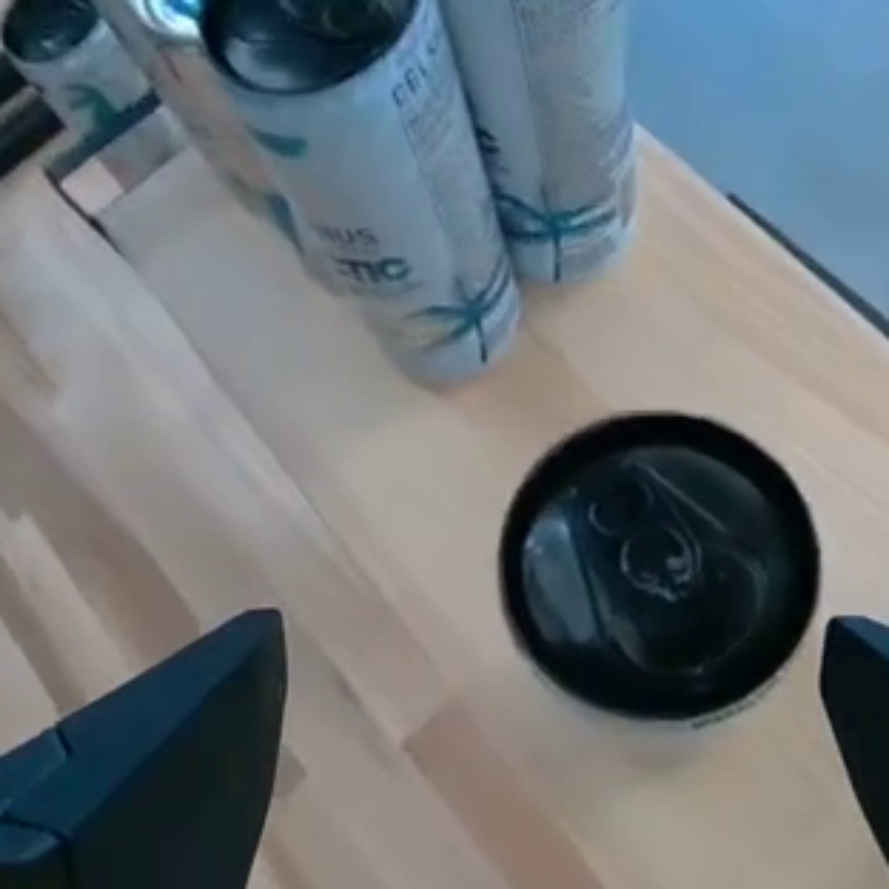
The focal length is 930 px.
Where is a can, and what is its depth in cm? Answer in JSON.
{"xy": [331, 47], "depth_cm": 20.8}
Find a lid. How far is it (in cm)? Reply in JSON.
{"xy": [659, 557], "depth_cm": 15.6}
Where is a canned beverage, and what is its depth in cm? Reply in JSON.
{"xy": [64, 49], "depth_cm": 43.3}
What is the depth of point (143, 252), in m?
0.40
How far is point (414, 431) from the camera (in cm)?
34.6
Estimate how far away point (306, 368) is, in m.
0.36
